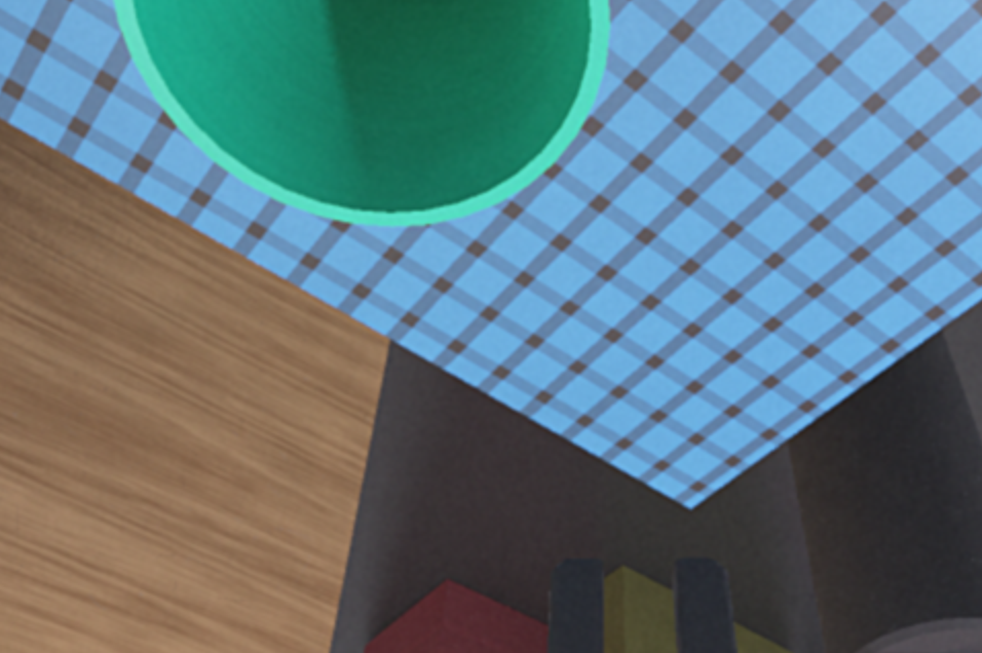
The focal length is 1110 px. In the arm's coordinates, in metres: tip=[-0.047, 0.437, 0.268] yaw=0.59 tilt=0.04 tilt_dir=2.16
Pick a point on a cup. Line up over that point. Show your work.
Cup: pixel (366, 40)
Spot straight below the gripper: above the picture
Error right in the picture ≈ -0.053 m
Error up in the picture ≈ -0.023 m
Picture right, in the arm's axes = (cos(yaw), sin(yaw)) = (cos(0.59), sin(0.59)) = (0.831, 0.556)
Picture up, in the arm's axes = (-sin(yaw), cos(yaw)) = (-0.556, 0.831)
Move = error right · picture right + error up · picture up = -0.053 · (0.831, 0.556) + (-0.023) · (-0.556, 0.831) = (-0.031, -0.049) m
Goal = tip + move = (-0.047, 0.437) + (-0.031, -0.049) = (-0.078, 0.388) m
Distance to move = √((-0.031)² + (-0.049)²) = 0.058 m
Lined up to begin with (within 0.02 m)? 0.058 ≥ 0.02, so no
